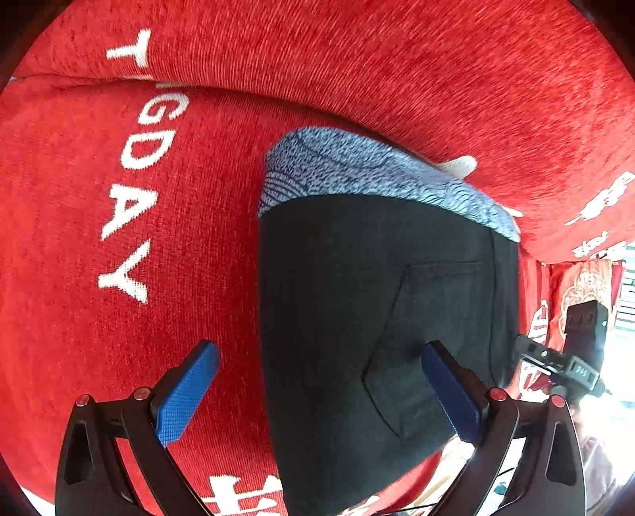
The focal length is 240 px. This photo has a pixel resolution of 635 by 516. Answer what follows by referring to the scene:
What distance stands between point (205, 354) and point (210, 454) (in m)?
0.10

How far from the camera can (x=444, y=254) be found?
0.13 meters

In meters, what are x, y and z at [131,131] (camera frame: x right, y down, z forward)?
(-0.130, -0.095, 0.111)

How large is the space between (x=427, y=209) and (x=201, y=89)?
0.18 m

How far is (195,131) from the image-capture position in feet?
0.42

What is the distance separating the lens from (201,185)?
0.432ft

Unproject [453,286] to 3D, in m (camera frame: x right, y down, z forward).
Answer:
(0.079, 0.010, 0.130)

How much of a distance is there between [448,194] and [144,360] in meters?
0.22

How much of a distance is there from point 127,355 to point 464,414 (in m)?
0.18

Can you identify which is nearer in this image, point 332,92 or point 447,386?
point 447,386

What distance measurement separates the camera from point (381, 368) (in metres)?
0.10

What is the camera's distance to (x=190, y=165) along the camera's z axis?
0.13m

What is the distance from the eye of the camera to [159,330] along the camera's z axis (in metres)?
0.12

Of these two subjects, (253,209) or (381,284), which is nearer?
(381,284)

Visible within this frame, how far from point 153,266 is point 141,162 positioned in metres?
0.07

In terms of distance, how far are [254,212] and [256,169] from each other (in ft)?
0.10

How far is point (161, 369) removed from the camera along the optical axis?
0.388 ft

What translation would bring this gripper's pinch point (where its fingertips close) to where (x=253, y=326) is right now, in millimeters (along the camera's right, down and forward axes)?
(-41, 1, 15)

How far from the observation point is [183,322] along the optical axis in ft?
0.42

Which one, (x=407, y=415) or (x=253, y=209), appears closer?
(x=407, y=415)

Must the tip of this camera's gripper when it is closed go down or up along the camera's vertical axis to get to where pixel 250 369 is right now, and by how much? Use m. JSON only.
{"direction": "down", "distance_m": 0.029}

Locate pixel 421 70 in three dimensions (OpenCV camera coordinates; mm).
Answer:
(60, -118, 100)

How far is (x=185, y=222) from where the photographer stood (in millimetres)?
128

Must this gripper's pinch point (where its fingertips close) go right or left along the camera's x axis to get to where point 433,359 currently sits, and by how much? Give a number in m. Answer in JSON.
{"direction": "right", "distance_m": 0.052}

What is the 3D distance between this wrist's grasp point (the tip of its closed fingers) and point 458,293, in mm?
87
